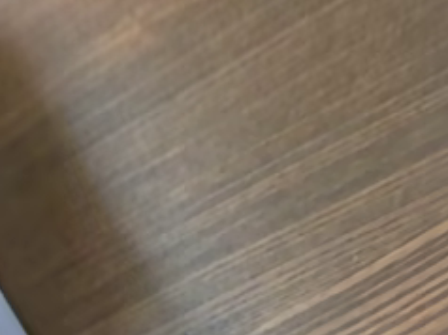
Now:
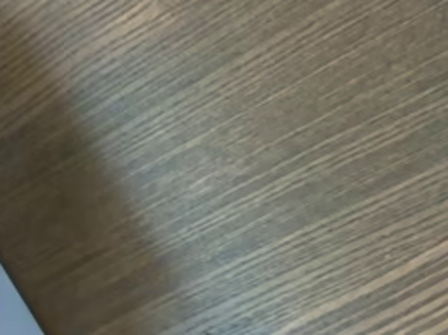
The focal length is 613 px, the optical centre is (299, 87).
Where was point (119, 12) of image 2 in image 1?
[103, 31]
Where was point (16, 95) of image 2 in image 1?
[5, 110]
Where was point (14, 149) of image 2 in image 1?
[2, 162]
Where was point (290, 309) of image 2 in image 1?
[265, 310]
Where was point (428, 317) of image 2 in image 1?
[394, 315]
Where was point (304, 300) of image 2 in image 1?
[277, 301]
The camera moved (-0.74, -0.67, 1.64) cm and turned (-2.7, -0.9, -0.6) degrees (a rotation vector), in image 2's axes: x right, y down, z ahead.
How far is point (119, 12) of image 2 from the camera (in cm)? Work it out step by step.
Match in image 1: (103, 31)
Lens distortion: small
With the camera's turn undone = (103, 31) rotated by (2.7, 0.9, 0.6) degrees = (113, 0)
Disparity in y = 0 - 12 = -12 px
Pixels from centre = 0 - 87 = -87 px
Depth = (focal length * move down - pixels from centre * move ahead) / disparity = (613 * (-0.67) - (-87) * 1.64) / (-12) = (-410.71 - (-142.68)) / (-12) = -268.03 / (-12) = 22.3 cm
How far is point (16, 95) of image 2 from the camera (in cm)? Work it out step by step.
Match in image 1: (5, 110)
Lens distortion: small
With the camera's turn undone = (5, 110) rotated by (2.7, 0.9, 0.6) degrees = (17, 78)
Disparity in y = 78 - 95 = -17 px
Pixels from centre = 78 - 87 = -9 px
Depth = (focal length * move down - pixels from centre * move ahead) / disparity = (613 * (-0.67) - (-9) * 1.64) / (-17) = (-410.71 - (-14.76)) / (-17) = -395.95 / (-17) = 23.3 cm
